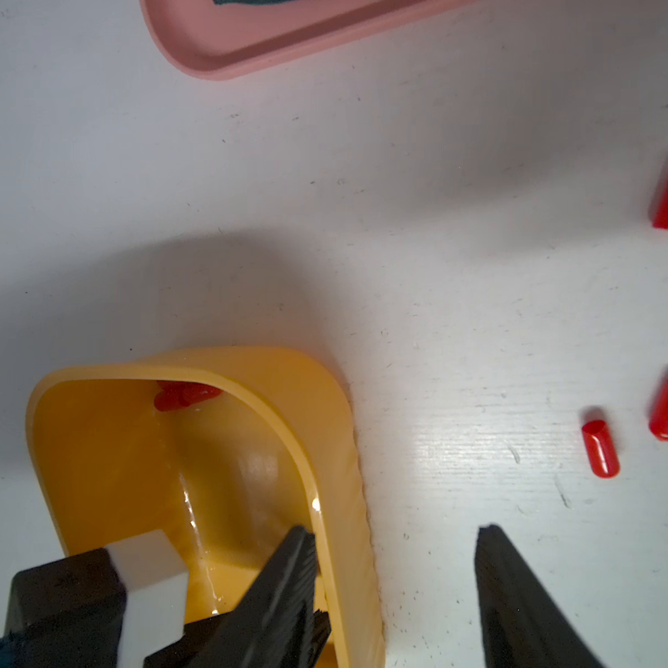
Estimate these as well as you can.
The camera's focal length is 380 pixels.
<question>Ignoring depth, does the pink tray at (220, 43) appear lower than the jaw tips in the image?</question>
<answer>no</answer>
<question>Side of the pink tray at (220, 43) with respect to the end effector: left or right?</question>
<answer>left</answer>
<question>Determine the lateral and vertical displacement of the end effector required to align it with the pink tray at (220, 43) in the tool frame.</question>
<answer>left: 8.0 cm, up: 12.2 cm</answer>
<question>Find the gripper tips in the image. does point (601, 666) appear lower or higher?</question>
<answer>lower</answer>
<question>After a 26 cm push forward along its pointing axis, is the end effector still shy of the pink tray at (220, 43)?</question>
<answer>no</answer>
